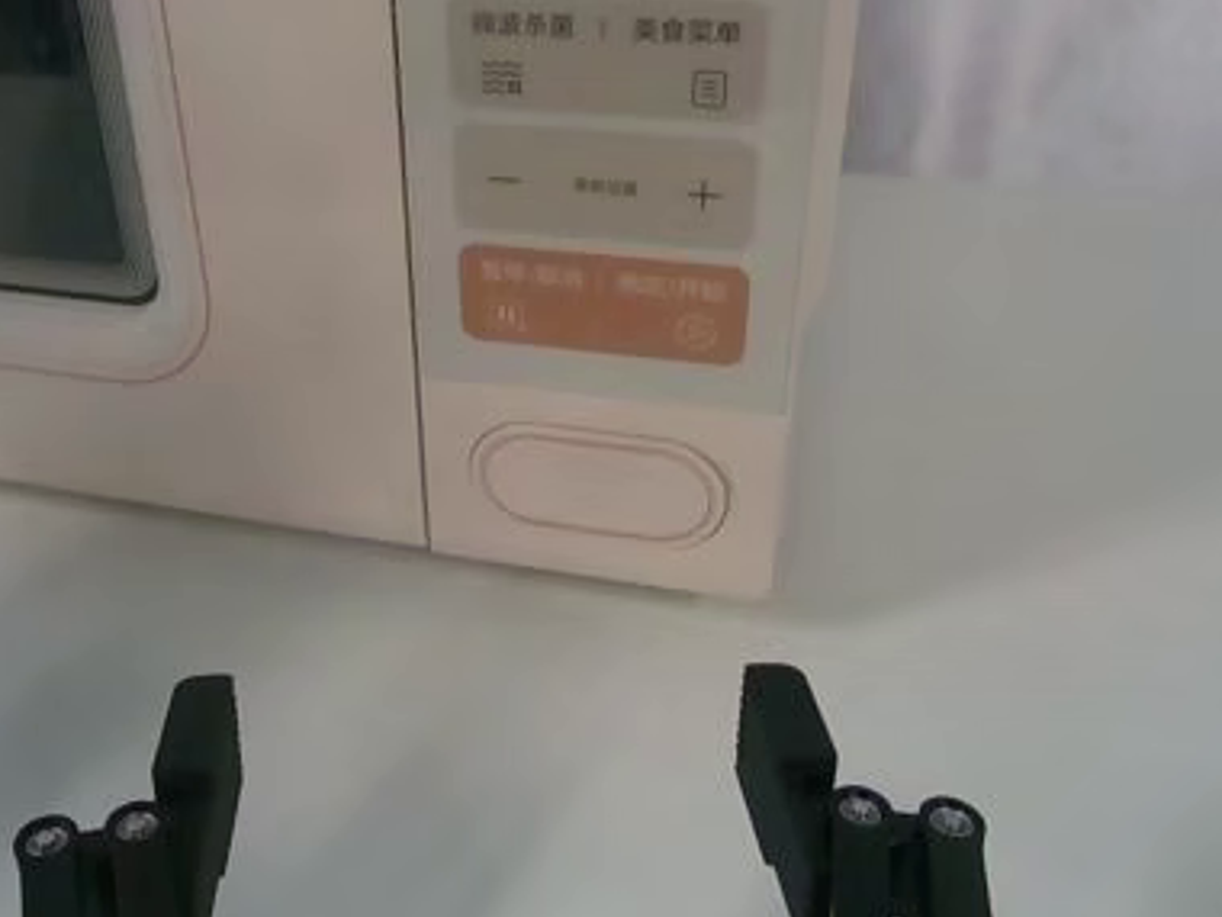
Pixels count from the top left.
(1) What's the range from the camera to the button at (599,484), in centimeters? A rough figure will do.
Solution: Close to 28 cm.
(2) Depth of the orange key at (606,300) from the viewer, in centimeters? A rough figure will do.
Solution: About 26 cm.
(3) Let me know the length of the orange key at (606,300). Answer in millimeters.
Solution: My estimate is 58 mm.
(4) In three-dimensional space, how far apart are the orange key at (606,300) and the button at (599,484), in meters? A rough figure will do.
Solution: The distance is about 0.05 m.
